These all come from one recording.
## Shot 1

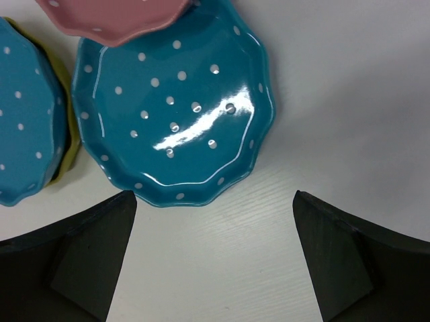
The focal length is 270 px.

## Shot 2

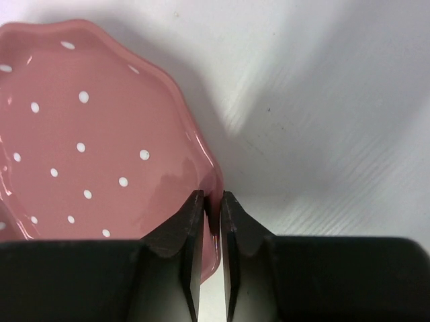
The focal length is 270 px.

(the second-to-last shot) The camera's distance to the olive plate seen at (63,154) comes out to 27.6 cm.
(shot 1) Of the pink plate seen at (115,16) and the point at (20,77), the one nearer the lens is the pink plate seen at (115,16).
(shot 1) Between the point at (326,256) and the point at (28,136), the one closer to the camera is the point at (326,256).
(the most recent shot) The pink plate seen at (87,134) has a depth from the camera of 15.6 cm.
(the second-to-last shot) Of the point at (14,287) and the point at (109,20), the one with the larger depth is the point at (109,20).
